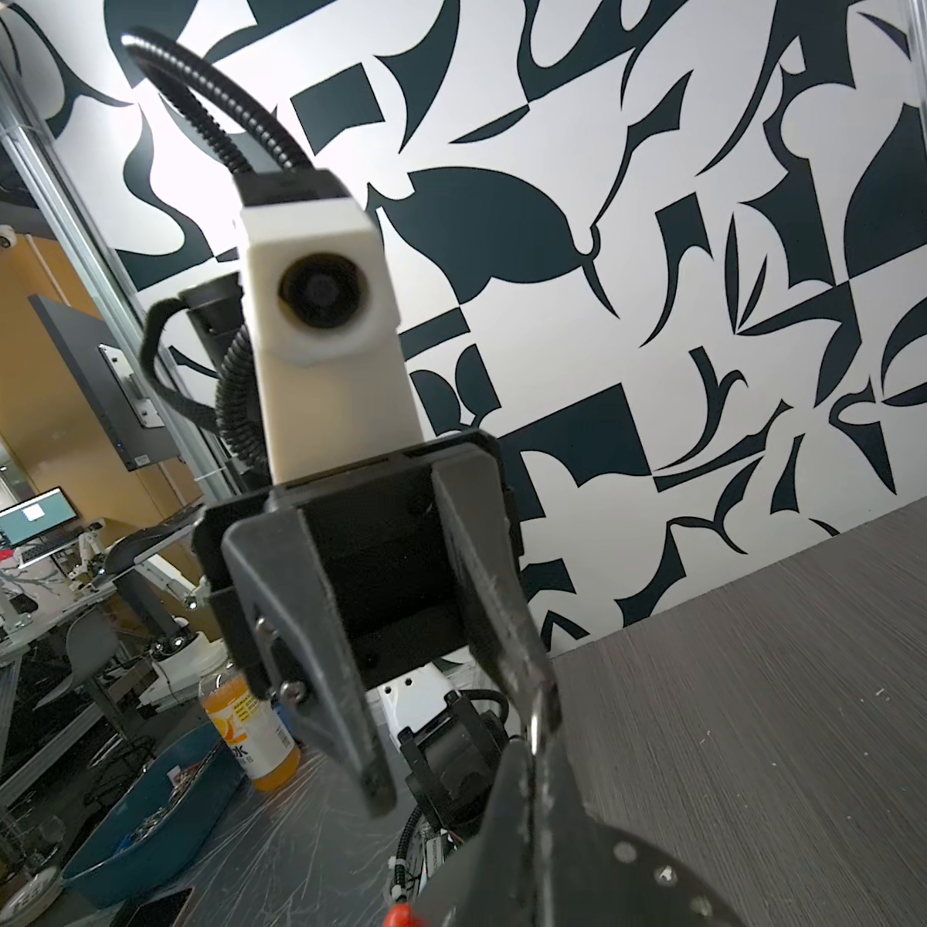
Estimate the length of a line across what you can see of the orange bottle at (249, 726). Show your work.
True span ~ 17.3 cm
Opposite edges: (213, 672), (286, 781)
Span in the image = sqrt((286 - 213)**2 + (781 - 672)**2) = 131 px
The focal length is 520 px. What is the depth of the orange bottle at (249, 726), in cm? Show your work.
Distance = focal length * true span / span in the image = 520 * 17.3 / 131 = 68.7 cm
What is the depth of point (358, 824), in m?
0.59
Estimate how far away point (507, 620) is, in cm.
13.1
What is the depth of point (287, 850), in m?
0.60
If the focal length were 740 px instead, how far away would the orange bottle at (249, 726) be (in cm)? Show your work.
Distance = focal length * true span / span in the image = 740 * 17.3 / 131 = 97.7 cm
